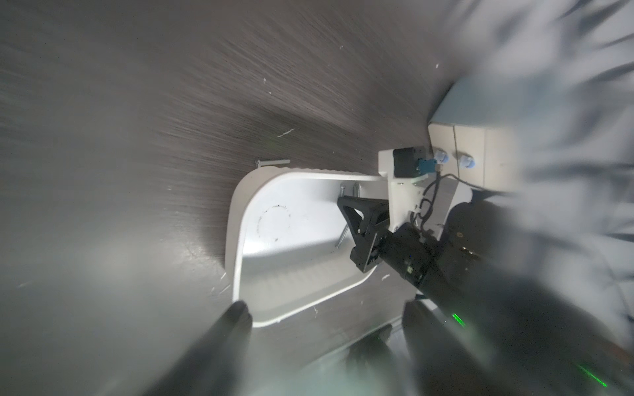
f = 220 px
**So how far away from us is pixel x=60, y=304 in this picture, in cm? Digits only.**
17.3

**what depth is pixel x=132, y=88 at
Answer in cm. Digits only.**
16.4

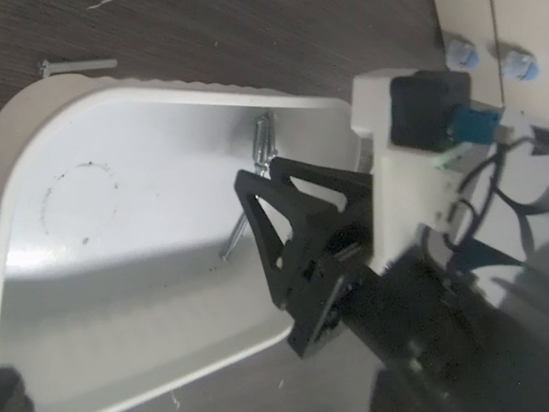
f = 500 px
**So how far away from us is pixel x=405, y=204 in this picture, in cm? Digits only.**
24.8

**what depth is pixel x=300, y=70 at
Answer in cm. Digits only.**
37.1

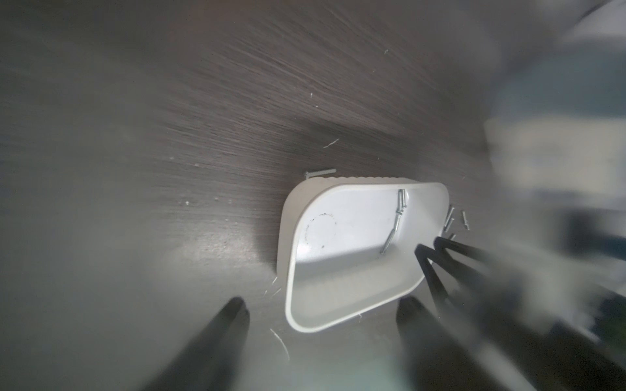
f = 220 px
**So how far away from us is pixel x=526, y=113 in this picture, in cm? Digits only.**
35.2

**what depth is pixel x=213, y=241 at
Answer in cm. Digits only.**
22.0

